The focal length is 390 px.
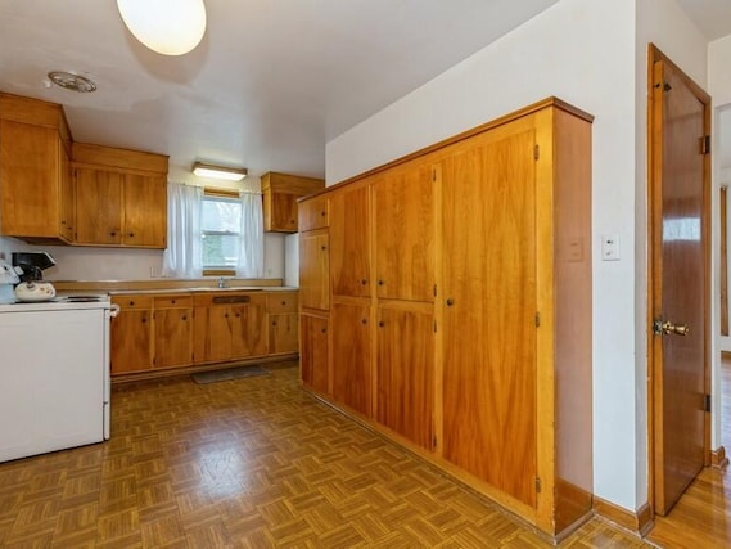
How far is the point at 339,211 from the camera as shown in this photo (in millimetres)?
3048

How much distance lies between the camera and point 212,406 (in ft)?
10.9

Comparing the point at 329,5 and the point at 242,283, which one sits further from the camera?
the point at 242,283

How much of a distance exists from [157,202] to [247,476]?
11.2ft

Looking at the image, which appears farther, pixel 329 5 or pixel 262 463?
pixel 262 463

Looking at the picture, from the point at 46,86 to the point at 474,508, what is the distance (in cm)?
383

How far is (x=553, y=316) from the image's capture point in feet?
5.34

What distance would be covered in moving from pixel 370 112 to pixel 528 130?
5.79 feet

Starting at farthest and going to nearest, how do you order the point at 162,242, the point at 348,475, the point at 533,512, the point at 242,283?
1. the point at 242,283
2. the point at 162,242
3. the point at 348,475
4. the point at 533,512

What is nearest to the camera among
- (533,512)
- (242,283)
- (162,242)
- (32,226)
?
(533,512)

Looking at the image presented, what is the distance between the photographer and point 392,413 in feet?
8.35

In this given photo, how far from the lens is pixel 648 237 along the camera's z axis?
5.76ft

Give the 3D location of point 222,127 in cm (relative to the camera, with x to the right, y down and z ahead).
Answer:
(-130, -134, 350)

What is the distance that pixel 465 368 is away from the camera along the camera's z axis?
6.59 ft

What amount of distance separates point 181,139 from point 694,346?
14.2 feet

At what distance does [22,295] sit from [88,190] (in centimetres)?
185

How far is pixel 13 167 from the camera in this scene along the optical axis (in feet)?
9.36

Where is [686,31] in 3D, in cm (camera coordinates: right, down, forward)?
(167, -126, 206)

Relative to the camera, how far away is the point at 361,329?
285 cm

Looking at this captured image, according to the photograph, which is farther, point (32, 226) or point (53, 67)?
point (32, 226)

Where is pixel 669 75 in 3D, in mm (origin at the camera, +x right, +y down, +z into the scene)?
(1435, -940, 1871)

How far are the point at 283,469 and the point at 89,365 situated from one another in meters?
1.51

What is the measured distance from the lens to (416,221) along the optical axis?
7.62 feet
